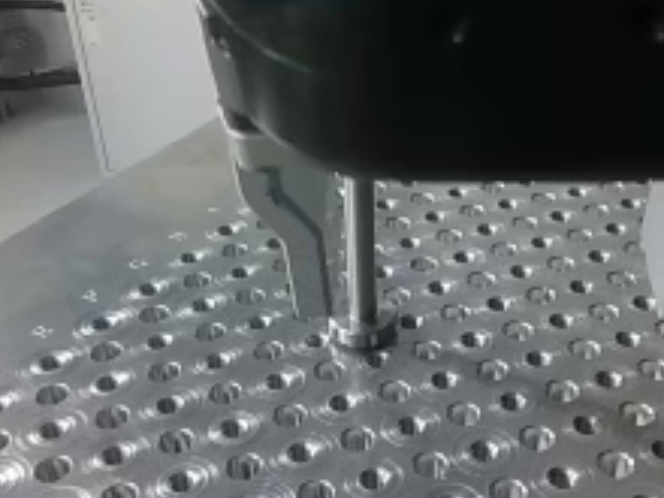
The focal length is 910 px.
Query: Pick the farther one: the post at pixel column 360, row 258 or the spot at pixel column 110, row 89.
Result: The spot at pixel column 110, row 89, it's more distant.
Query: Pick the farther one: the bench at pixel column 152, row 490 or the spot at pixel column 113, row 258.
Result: The spot at pixel column 113, row 258, it's more distant.
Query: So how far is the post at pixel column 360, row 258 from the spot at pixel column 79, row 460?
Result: 8.6 centimeters
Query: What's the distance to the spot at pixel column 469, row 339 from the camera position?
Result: Around 26.4 centimeters.
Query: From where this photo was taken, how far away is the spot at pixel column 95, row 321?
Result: I'd estimate 27.9 centimeters.
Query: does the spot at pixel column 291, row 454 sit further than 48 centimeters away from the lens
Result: No.
